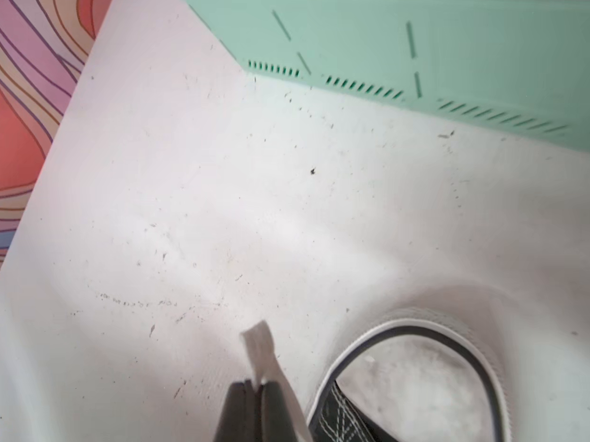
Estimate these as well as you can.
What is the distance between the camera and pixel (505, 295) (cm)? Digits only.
17.9
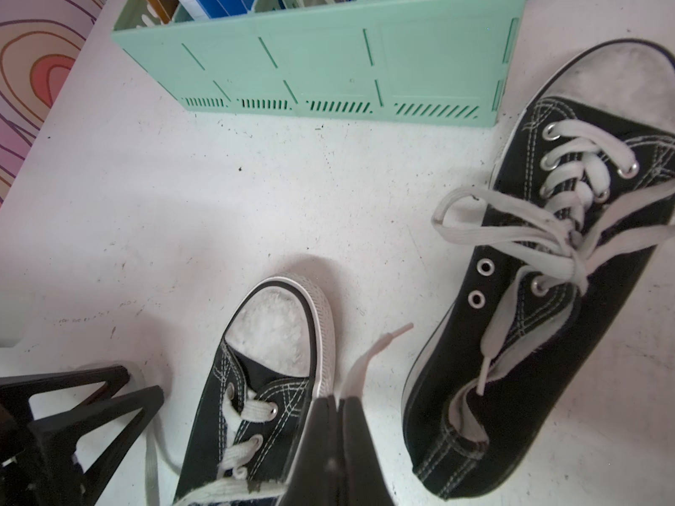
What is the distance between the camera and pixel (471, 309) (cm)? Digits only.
15.5
